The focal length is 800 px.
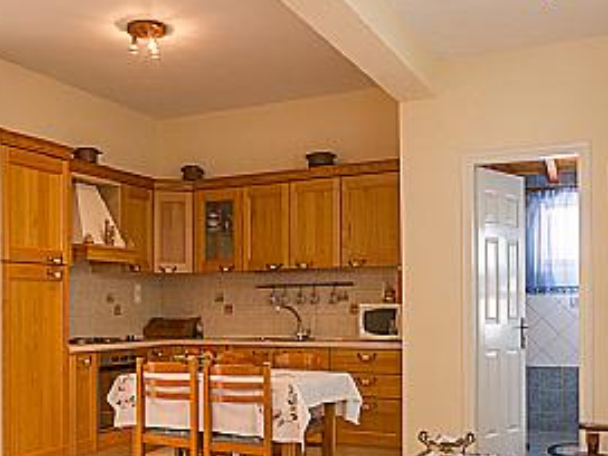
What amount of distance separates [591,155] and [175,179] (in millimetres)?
3719

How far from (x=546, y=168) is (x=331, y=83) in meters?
2.12

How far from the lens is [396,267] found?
6.68 meters

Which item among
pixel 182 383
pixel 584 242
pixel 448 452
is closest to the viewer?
pixel 448 452

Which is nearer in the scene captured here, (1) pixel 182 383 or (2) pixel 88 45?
(1) pixel 182 383

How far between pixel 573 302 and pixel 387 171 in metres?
2.42

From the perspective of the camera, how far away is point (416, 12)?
4.95 metres

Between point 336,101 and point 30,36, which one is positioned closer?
point 30,36

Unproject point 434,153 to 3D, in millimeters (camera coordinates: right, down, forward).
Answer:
(901, -501, 5773)

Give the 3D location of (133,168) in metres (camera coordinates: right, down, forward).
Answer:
(-1.59, -0.53, 7.43)

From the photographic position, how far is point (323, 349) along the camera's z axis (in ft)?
21.4

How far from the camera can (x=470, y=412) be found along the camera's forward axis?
547cm

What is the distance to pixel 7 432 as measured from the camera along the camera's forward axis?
500 centimetres

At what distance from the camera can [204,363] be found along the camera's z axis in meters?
4.48

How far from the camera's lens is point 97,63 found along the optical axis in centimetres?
608

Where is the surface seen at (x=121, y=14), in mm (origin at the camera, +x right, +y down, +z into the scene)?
(-1145, -1309, 5122)

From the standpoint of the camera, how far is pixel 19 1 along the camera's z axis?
191 inches

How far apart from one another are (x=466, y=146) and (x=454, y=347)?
138 centimetres

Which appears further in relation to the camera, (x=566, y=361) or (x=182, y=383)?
(x=566, y=361)

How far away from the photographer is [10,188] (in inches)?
206

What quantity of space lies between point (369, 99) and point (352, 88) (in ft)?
0.62

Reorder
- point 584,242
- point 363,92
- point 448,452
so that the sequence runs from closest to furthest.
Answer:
point 448,452, point 584,242, point 363,92

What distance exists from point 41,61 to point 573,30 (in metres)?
3.68
